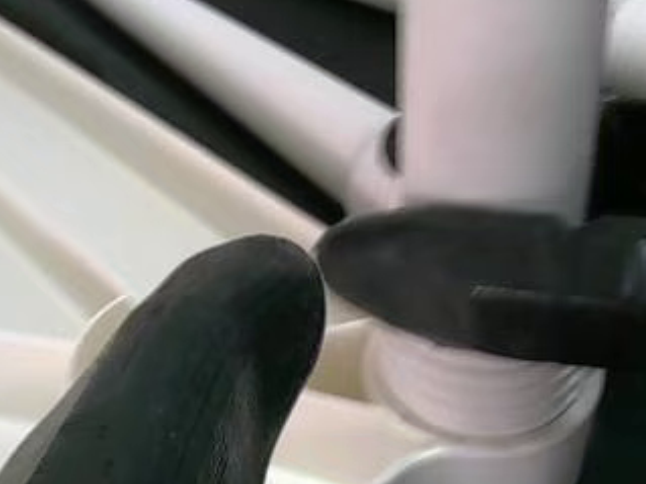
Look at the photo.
**delta depth point (11, 79) vs point (531, 213)?**
About 19.0 centimeters

**Quick one: depth of point (448, 474)?**
About 16.1 centimeters

**Camera distance of point (436, 57)?**
About 12.5 centimeters

